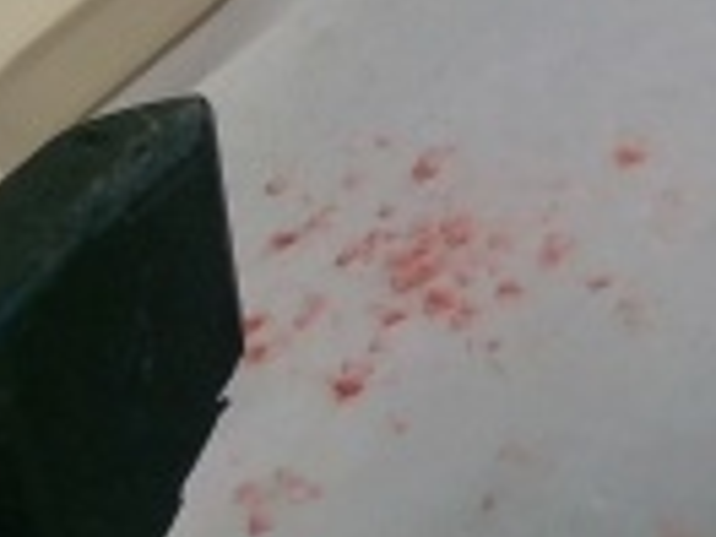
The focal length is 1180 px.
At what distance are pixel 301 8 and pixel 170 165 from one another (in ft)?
0.410

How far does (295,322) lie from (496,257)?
0.103 ft

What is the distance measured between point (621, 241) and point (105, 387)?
0.292ft

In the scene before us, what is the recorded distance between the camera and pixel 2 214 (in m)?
0.091

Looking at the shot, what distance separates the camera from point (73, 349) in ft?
0.272

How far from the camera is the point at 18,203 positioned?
0.093 meters

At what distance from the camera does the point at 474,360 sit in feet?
0.522

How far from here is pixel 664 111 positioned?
6.55 inches

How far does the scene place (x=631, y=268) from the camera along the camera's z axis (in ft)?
0.508

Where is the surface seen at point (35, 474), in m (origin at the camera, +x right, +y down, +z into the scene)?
(-0.019, 0.013, 0.078)

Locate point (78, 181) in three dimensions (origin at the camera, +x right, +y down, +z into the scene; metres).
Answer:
(-0.020, -0.007, 0.094)

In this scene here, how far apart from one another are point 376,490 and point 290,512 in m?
0.012

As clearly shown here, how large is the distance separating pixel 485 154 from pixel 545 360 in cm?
3.8

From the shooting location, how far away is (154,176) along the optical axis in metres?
0.096

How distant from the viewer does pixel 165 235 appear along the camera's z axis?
0.317ft

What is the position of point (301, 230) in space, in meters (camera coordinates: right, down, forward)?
(-0.008, -0.006, 0.187)

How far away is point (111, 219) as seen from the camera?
89 mm
